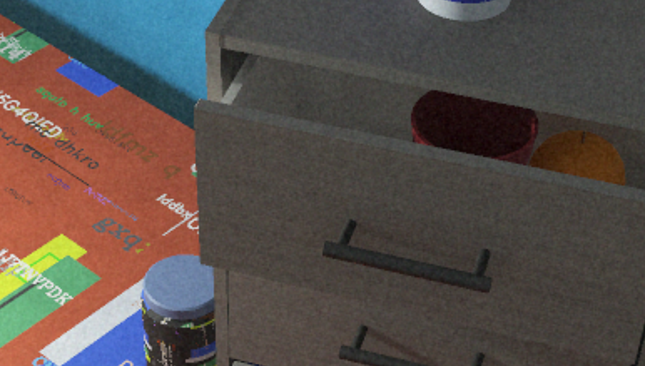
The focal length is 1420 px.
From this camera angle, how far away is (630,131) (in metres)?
1.116

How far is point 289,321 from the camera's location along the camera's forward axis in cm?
115.1

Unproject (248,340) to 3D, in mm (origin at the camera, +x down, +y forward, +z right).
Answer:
(130, 1180, -62)

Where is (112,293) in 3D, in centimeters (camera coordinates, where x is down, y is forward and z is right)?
(11.6, 150.1, -22.1)

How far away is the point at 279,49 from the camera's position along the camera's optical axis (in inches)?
39.24

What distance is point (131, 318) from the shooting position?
4.835ft

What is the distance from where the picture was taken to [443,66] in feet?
3.221

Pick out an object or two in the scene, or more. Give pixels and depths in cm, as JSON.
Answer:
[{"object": "jar", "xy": [181, 336], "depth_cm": 129.2}]

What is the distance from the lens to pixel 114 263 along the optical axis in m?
1.536

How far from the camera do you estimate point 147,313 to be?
4.251 ft

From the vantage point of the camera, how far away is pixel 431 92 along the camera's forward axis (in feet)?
3.430
